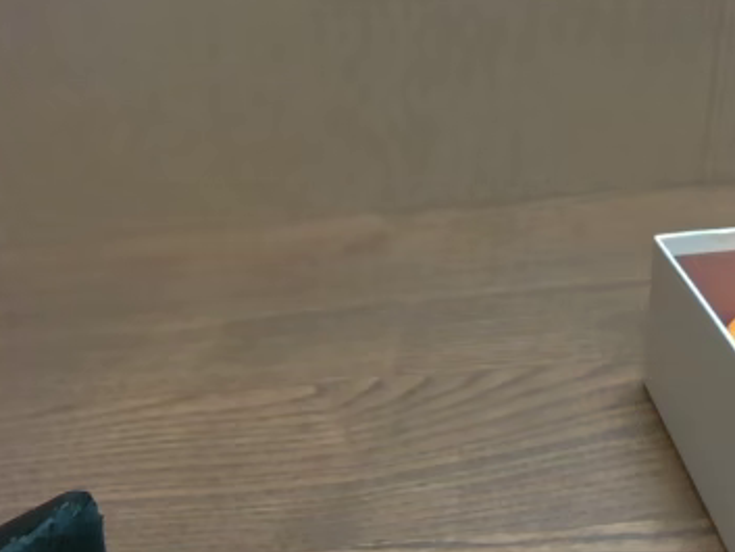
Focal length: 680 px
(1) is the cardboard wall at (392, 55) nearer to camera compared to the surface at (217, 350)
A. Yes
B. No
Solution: B. No
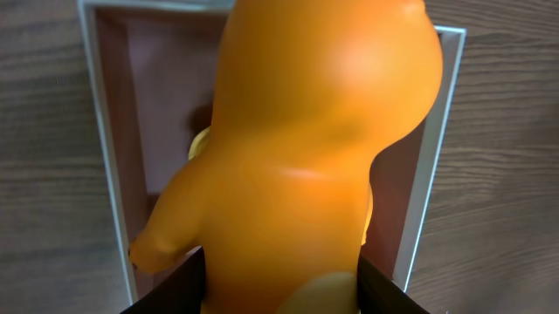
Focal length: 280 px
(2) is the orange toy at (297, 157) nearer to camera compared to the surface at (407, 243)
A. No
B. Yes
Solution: B. Yes
